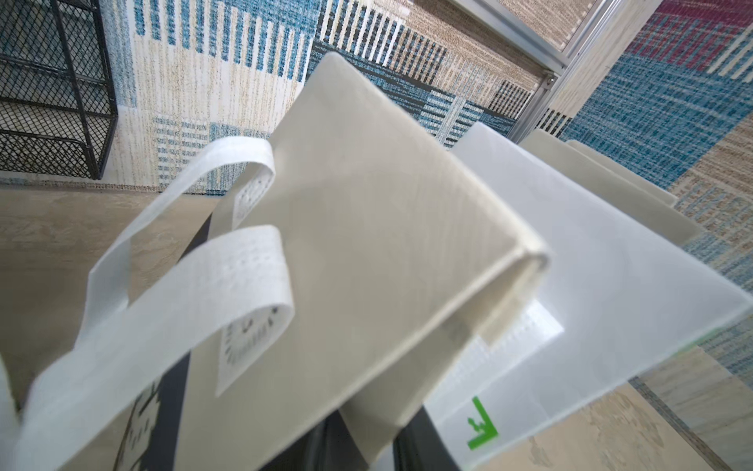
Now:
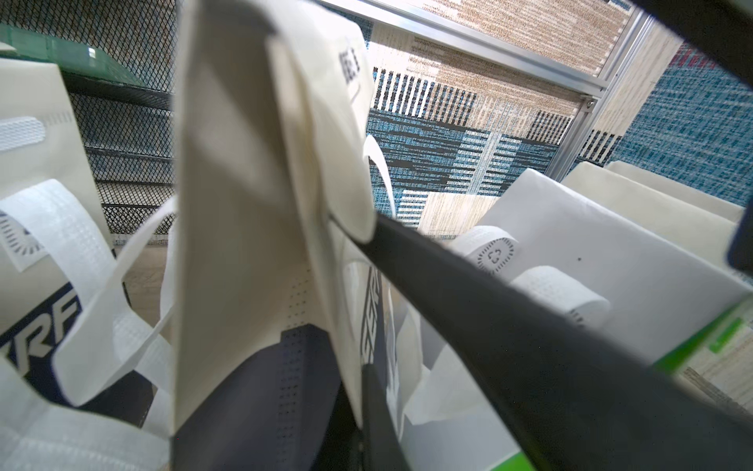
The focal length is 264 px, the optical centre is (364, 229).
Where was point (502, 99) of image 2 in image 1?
[471, 60]
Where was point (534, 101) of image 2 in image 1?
[501, 69]
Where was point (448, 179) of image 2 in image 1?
hidden
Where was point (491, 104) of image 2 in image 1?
[460, 64]
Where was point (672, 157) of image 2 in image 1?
[610, 144]
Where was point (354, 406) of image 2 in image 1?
moved
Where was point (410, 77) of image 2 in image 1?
[377, 13]
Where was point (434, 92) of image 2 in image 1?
[403, 39]
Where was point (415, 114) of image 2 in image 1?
[380, 62]
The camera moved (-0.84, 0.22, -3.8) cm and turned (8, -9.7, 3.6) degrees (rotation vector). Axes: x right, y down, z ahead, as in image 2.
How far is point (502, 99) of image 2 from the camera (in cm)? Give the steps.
Match in image 1: (471, 60)
Lens distortion: small, but non-square pixels can throw off triangulation
Estimated depth ≈ 55.5 cm
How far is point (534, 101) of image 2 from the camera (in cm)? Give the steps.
Match in image 1: (501, 69)
Lens distortion: small, but non-square pixels can throw off triangulation
Estimated depth ≈ 58.5 cm
